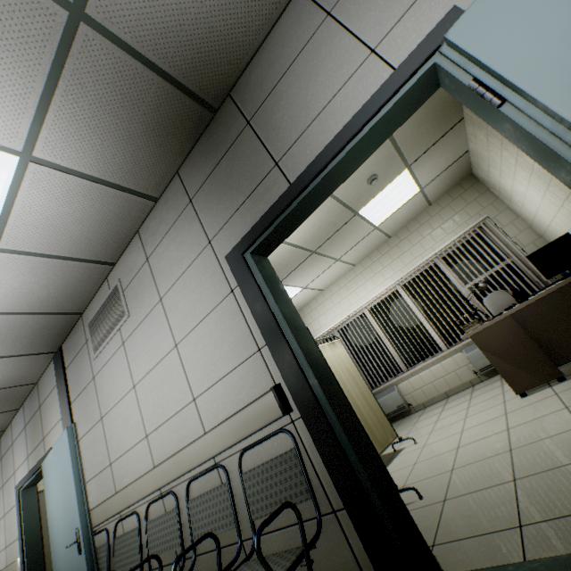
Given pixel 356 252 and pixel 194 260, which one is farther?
pixel 356 252

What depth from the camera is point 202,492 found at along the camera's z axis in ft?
7.07

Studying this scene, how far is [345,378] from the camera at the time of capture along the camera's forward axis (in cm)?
407

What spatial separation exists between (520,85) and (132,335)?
334 cm

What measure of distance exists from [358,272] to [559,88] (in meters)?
5.82

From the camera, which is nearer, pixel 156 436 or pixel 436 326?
pixel 156 436

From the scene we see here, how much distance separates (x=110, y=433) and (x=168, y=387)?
4.01 feet

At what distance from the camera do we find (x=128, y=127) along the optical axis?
2146mm

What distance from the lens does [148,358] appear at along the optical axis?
8.93 feet

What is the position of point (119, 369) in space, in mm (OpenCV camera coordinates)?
(-1756, 895, 3029)

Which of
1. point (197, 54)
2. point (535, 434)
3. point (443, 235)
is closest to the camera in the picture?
point (197, 54)

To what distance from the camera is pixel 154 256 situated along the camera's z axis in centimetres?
279

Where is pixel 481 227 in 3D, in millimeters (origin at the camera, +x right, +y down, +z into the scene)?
(3821, -1123, 5570)

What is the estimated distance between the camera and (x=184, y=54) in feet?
6.38

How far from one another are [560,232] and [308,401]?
15.6 feet

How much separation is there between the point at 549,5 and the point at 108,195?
295 centimetres

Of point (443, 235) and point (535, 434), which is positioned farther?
point (443, 235)

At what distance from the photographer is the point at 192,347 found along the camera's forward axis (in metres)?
2.35

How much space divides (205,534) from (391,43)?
2863 millimetres

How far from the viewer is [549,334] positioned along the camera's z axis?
3.20m

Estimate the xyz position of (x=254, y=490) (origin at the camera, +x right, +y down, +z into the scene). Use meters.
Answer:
(-0.19, 1.26, 1.75)

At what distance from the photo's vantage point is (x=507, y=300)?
4594mm

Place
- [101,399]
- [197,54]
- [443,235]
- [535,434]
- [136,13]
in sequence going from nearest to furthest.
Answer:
[136,13] < [197,54] < [535,434] < [101,399] < [443,235]
